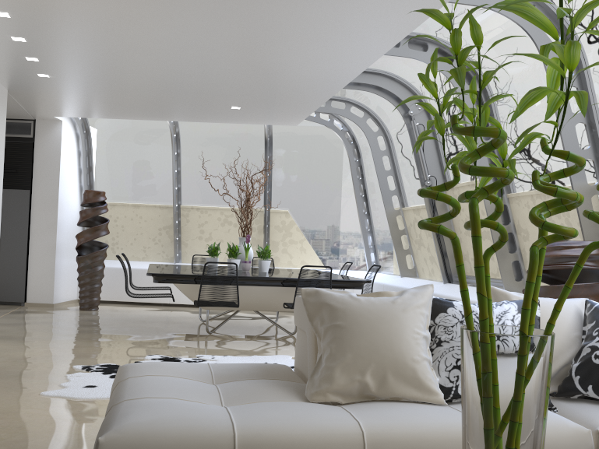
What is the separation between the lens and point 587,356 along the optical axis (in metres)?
2.98

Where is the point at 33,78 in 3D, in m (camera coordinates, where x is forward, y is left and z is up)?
(7.98, 3.04, 1.67)

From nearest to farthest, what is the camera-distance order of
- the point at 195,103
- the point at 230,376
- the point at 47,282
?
the point at 230,376
the point at 195,103
the point at 47,282

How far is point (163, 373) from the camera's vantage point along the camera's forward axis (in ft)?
10.6

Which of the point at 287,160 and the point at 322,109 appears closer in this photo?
the point at 322,109

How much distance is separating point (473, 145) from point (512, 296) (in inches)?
69.2

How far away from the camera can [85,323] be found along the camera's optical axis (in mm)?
8912

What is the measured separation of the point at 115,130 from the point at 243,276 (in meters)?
5.28

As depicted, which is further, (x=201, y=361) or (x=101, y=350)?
(x=101, y=350)

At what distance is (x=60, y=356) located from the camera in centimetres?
639

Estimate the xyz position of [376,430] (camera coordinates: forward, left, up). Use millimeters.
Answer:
(2464, -277, -741)

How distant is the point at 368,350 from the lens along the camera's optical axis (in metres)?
2.83

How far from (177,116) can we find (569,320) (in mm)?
7663

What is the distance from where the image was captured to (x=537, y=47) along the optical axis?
17.9 feet

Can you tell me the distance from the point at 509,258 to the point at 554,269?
6.63 ft

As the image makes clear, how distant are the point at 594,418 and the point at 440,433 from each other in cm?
70

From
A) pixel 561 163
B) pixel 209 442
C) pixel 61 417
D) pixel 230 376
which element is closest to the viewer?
pixel 209 442

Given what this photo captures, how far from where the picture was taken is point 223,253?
474 inches

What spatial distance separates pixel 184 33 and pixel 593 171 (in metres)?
3.65

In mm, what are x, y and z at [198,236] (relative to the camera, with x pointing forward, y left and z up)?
(11996, 1753, -217)

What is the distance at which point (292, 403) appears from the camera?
271 centimetres

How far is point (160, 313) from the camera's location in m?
10.4

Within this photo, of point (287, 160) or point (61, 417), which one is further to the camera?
point (287, 160)
